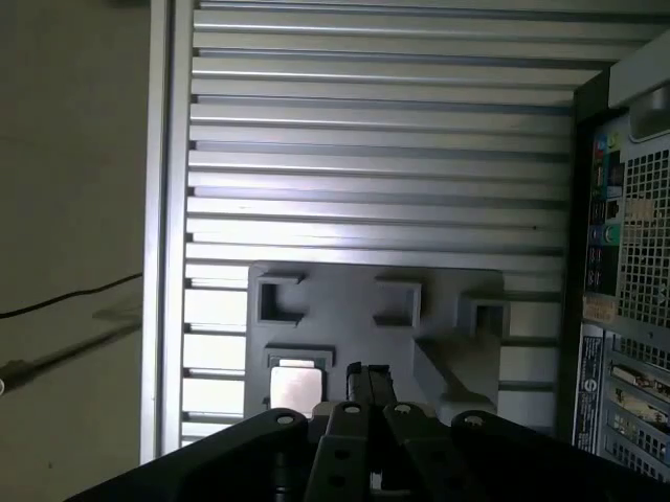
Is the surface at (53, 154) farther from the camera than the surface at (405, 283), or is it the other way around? surface at (53, 154)
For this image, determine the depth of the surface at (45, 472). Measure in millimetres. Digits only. 1225
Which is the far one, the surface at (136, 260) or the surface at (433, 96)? surface at (136, 260)
